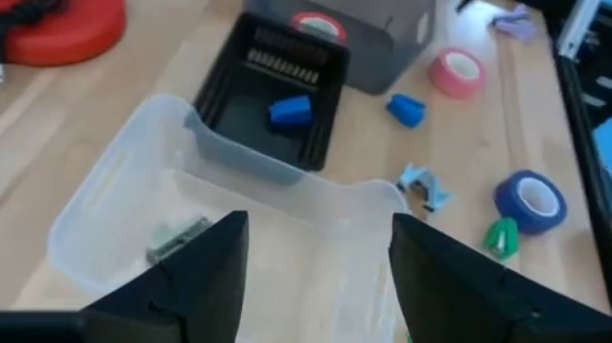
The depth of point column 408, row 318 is 95 millimetres.
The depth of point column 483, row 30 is 621 millimetres.
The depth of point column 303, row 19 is 432 millimetres.
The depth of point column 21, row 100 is 342 millimetres.
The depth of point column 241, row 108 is 407 millimetres.
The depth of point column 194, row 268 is 72 millimetres.
